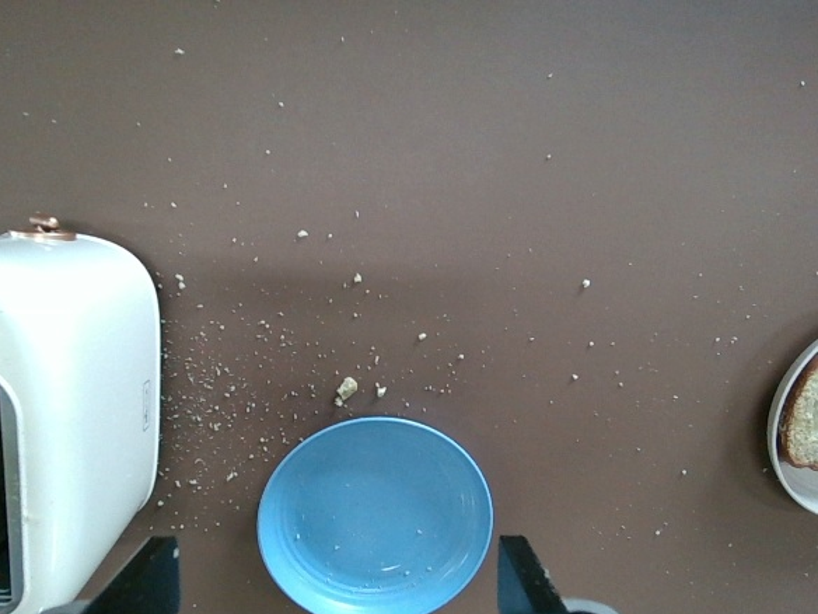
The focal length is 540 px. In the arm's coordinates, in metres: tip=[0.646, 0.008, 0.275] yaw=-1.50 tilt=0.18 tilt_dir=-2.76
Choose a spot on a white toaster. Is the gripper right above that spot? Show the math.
White toaster: at (49, 407)
Spot straight below the gripper: (341, 329)
Error right in the picture ≈ -0.147 m
Error up in the picture ≈ 0.004 m
Picture right, in the arm's axes = (cos(yaw), sin(yaw)) = (cos(-1.50), sin(-1.50)) = (0.071, -0.997)
Picture up, in the arm's axes = (-sin(yaw), cos(yaw)) = (0.997, 0.071)
Move = error right · picture right + error up · picture up = -0.147 · (0.071, -0.997) + 0.004 · (0.997, 0.071) = (-0.006, 0.147) m
Goal = tip + move = (0.646, 0.008) + (-0.006, 0.147) = (0.640, 0.155) m
Distance to move = √((-0.006)² + 0.147²) = 0.147 m
Lined up (within 0.02 m)? 0.147 ≥ 0.02, so no
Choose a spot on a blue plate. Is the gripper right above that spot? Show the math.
Blue plate: at (373, 520)
Spot straight below the gripper: (341, 329)
Error right in the picture ≈ 0.021 m
Error up in the picture ≈ -0.170 m
Picture right, in the arm's axes = (cos(yaw), sin(yaw)) = (cos(-1.50), sin(-1.50)) = (0.071, -0.997)
Picture up, in the arm's axes = (-sin(yaw), cos(yaw)) = (0.997, 0.071)
Move = error right · picture right + error up · picture up = 0.021 · (0.071, -0.997) + (-0.170) · (0.997, 0.071) = (-0.168, -0.033) m
Goal = tip + move = (0.646, 0.008) + (-0.168, -0.033) = (0.478, -0.025) m
Distance to move = √((-0.168)² + (-0.033)²) = 0.171 m
Lined up (within 0.02 m)? 0.171 ≥ 0.02, so no
